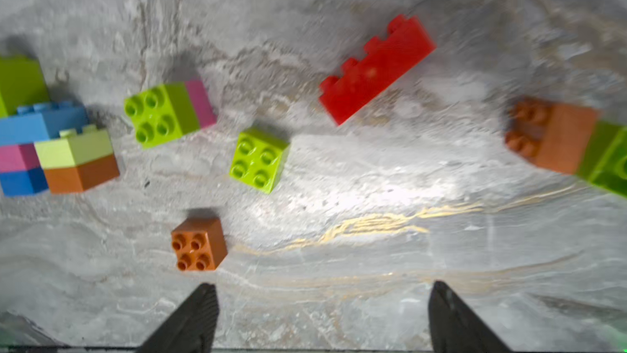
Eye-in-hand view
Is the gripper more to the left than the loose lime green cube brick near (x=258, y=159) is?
No.
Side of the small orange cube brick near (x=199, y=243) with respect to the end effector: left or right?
The answer is left.
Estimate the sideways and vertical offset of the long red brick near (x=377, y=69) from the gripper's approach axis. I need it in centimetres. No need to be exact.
Aligning the claw with the long red brick near (x=377, y=69) in the end effector's frame takes 3 centimetres to the right and 5 centimetres up.
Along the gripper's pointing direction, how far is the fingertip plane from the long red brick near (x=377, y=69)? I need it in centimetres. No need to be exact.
The long red brick near (x=377, y=69) is 9 centimetres ahead.
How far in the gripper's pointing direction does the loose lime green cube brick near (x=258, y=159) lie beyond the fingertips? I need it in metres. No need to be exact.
That'd be 0.10 metres.
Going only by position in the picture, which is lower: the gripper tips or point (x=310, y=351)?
In the picture, point (x=310, y=351) appears lower than the gripper tips.
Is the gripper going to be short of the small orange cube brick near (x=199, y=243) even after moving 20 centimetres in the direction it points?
No.
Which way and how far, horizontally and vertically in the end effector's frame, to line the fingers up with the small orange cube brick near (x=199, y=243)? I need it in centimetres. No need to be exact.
To center the small orange cube brick near (x=199, y=243) on the tool axis, the gripper moves 10 centimetres to the left and 7 centimetres down.
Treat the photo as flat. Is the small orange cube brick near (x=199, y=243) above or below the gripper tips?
In the photo, the small orange cube brick near (x=199, y=243) is above the gripper tips.
